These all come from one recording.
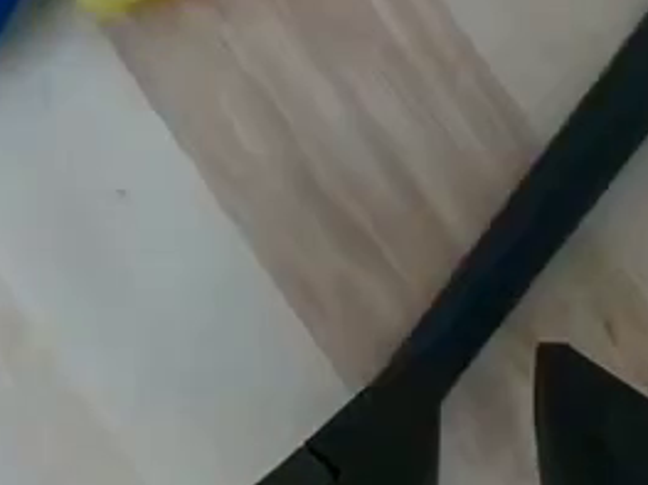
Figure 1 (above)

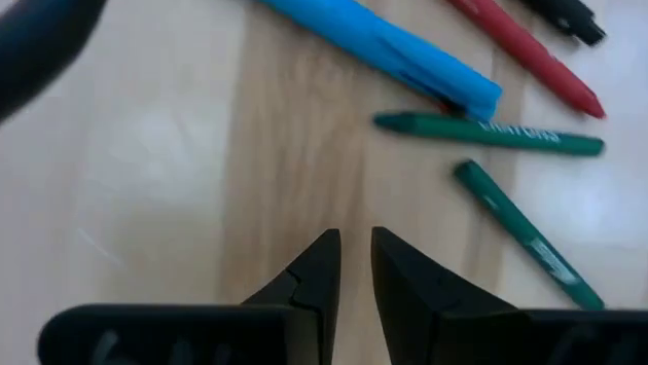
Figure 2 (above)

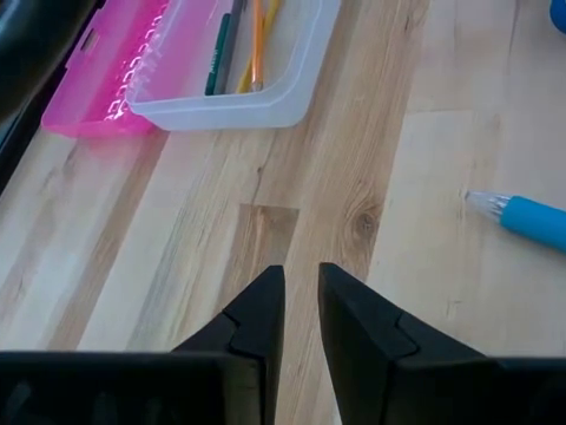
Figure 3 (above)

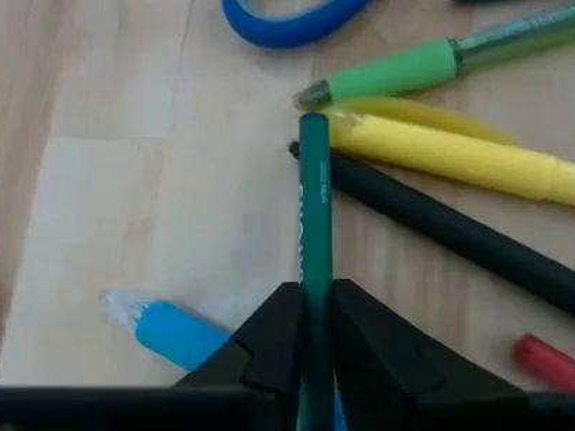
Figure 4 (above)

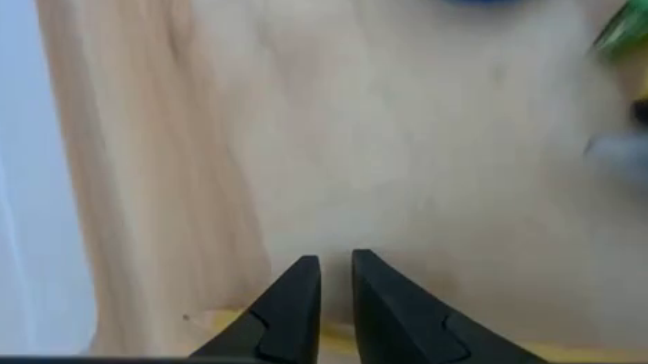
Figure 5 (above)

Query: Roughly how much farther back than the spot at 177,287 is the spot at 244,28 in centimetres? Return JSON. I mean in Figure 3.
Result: {"result_cm": 7.3}
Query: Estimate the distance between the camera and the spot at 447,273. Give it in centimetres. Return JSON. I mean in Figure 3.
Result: {"result_cm": 15.8}
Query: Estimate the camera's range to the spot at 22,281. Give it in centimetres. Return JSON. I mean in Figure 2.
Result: {"result_cm": 10.3}
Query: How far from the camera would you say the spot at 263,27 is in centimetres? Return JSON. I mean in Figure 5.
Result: {"result_cm": 11.2}
